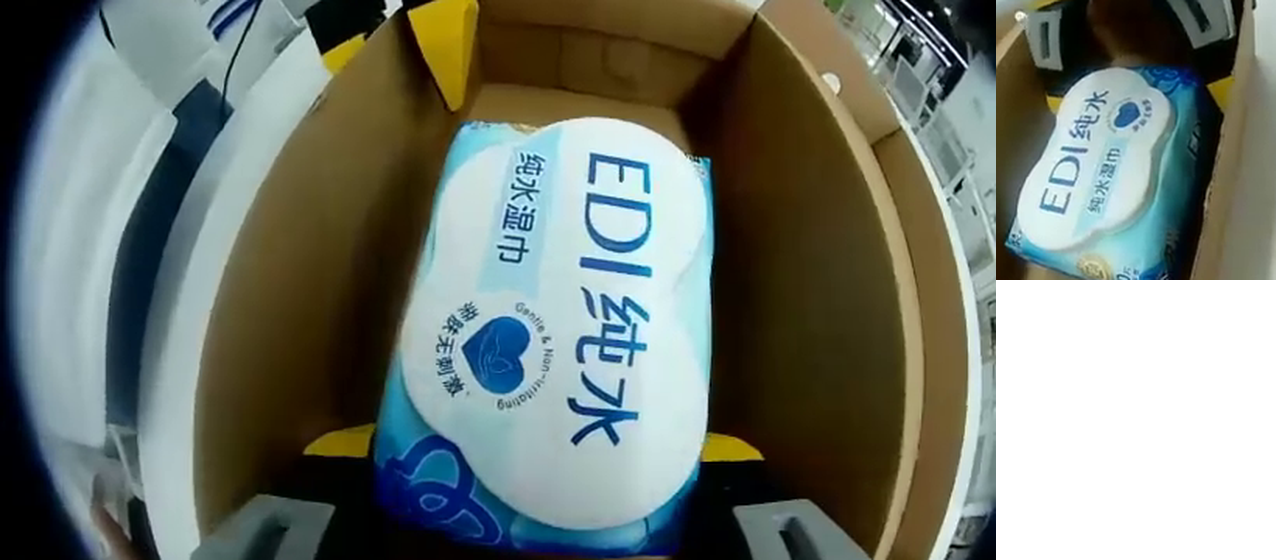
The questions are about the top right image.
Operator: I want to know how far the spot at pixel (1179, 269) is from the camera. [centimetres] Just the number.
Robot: 14.0
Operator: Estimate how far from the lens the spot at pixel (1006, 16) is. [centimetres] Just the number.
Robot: 28.8
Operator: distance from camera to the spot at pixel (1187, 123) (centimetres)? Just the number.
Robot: 15.7
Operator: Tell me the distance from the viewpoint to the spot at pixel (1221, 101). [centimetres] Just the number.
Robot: 17.3
